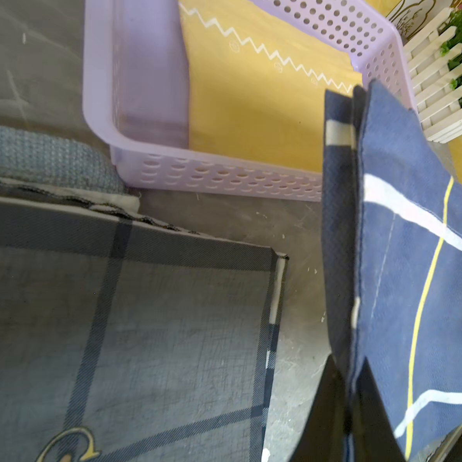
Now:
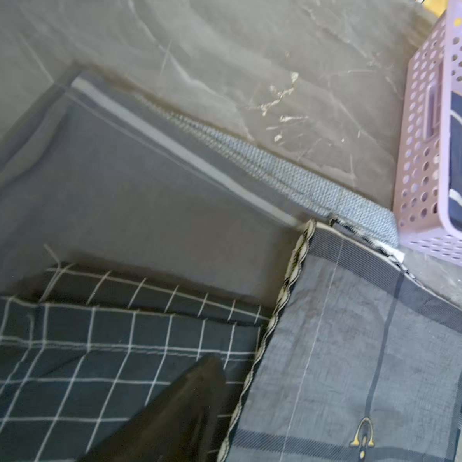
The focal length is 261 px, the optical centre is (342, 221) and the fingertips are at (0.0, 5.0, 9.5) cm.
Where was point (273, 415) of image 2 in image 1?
out of view
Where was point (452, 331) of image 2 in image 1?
[239, 271]
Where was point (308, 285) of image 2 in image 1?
out of view
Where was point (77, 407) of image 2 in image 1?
out of view
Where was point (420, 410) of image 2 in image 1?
[208, 372]
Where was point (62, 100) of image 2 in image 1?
out of view
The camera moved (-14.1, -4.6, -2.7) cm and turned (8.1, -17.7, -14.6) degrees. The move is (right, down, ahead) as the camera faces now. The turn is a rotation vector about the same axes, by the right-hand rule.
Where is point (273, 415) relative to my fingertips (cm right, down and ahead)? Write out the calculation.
Match in image 1: out of view, so can't triangulate
Depth ≈ 16.2 cm
Right of the camera ≈ -4.3 cm
Down from the camera ≈ 11.3 cm
From the fingertips = (right, down, depth) - fingertips = (-4.3, 11.3, 16.2) - (0.0, 5.0, 9.5) = (-4.3, 6.3, 6.7) cm
Between the fingers? no
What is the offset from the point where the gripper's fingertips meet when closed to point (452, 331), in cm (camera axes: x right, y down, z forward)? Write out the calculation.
Match in image 1: (239, 271)
Lens distortion: small
Without the rotation = (239, 271) rotated by (-8.1, 17.7, 14.6) degrees = (309, 288)
Parallax in x = 309 - 452 = -143 px
Pixels from centre = 309 - 342 = -33 px
Depth = (focal length * move right - pixels from centre * move ahead) / parallax = (261 * (-14.1) - (-33) * (-2.7)) / (-143) = (-3680.1 - 89.1) / (-143) = -3769.2 / (-143) = 26.4 cm
Right of the camera ≈ 11.2 cm
Down from the camera ≈ 10.4 cm
From the fingertips = (right, down, depth) - fingertips = (11.2, 10.4, 26.4) - (0.0, 5.0, 9.5) = (11.2, 5.4, 16.9) cm
Between the fingers? no
